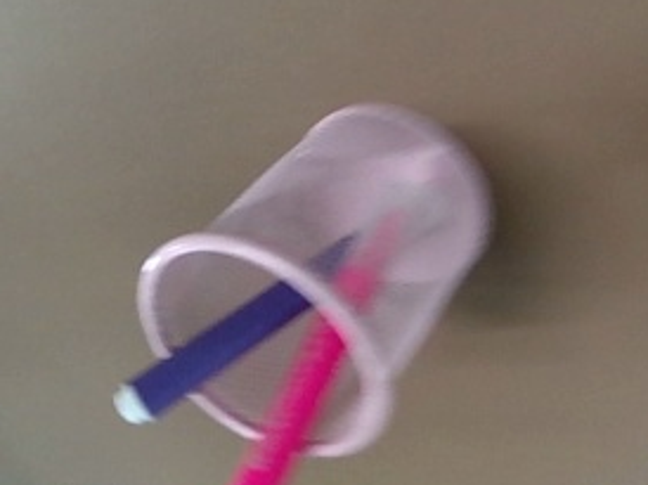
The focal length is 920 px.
what is distance of the spot at pixel 263,448 to the camera
In cm, please.
about 26.5 cm

the spot at pixel 188,251 or the spot at pixel 318,95 nearer to camera
the spot at pixel 188,251

Which is more close to camera, the spot at pixel 138,188 or the spot at pixel 514,140?
the spot at pixel 514,140

